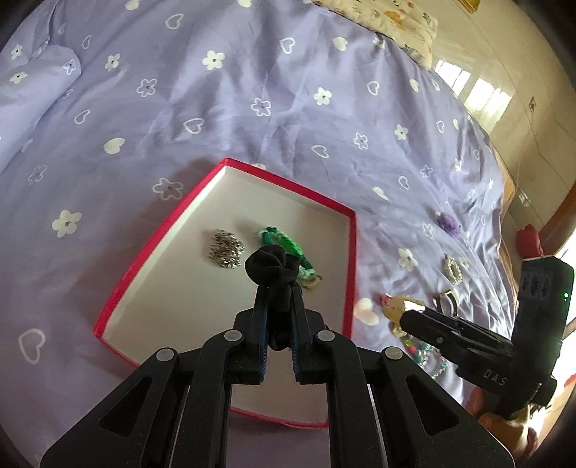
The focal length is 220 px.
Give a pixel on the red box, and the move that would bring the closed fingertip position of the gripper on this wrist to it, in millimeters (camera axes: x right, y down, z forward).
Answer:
(351, 259), offset (91, -7, 135)

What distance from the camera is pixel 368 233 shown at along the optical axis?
1.095ft

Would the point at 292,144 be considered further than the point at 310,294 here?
Yes

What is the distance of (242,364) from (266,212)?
0.792 feet

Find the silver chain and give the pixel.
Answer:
[225, 248]

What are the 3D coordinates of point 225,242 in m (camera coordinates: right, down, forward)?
(-0.058, 0.006, 0.240)

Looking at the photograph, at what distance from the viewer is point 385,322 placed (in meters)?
0.238

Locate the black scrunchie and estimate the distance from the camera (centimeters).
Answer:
(272, 268), 11.3 centimeters

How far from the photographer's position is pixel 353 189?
0.379m

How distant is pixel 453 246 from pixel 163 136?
0.649 meters

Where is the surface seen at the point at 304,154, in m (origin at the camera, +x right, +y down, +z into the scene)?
(0.048, -0.152, 0.386)

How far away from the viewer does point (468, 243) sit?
49.0 centimetres

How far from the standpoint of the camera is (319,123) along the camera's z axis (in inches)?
16.87

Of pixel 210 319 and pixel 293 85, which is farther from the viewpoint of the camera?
pixel 293 85

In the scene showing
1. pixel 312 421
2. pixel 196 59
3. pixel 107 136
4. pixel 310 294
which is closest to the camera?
pixel 312 421

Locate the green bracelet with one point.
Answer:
(284,245)

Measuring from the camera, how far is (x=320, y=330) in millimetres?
81

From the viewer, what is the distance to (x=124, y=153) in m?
0.259

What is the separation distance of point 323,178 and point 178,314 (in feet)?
1.012

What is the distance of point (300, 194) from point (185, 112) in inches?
10.03

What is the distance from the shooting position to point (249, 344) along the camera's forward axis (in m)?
0.076
